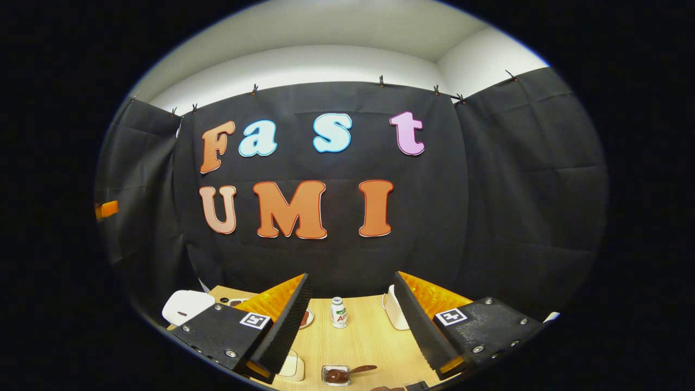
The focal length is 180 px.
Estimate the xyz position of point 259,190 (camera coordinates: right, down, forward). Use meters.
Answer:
(-0.454, -0.049, 0.799)

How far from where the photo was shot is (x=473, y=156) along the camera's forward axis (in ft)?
2.73

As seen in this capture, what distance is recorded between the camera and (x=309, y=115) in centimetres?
81.7

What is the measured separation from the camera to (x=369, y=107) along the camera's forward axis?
0.85 metres

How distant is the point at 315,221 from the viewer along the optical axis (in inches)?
32.18

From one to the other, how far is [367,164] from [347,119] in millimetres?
299

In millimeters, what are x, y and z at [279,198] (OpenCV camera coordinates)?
(-345, -3, 807)

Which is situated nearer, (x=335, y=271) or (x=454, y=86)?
(x=335, y=271)

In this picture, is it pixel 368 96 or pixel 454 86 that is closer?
pixel 368 96

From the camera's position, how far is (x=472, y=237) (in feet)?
2.62

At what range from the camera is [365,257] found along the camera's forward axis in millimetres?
837

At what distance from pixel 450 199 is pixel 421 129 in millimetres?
477

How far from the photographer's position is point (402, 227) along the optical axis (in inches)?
33.39

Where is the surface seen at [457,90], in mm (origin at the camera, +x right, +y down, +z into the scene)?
(906, -1034, 987)

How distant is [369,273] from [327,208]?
1.465 feet

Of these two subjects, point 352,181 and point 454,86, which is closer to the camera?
point 352,181

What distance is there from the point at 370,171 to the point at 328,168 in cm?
20.2

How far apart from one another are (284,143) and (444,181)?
883mm

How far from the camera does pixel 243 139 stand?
0.79 m

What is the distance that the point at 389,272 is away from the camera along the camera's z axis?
0.85 m

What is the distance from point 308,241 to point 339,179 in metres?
0.37
